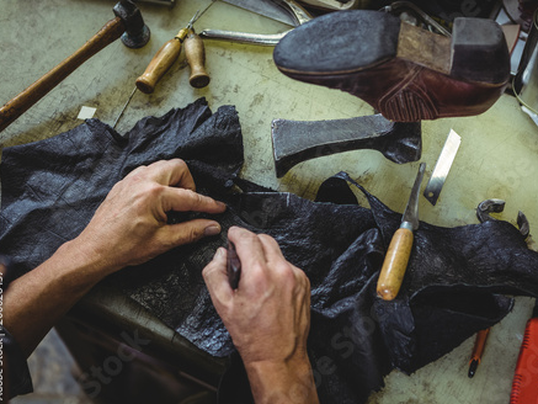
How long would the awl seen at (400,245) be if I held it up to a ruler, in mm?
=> 176 mm
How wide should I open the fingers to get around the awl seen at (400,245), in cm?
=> 2.6 cm
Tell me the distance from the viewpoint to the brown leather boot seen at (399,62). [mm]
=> 709 mm
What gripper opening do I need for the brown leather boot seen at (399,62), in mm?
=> 112 mm
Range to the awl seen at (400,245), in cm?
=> 77.2 cm
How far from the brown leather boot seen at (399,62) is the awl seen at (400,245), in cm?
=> 22.6 cm
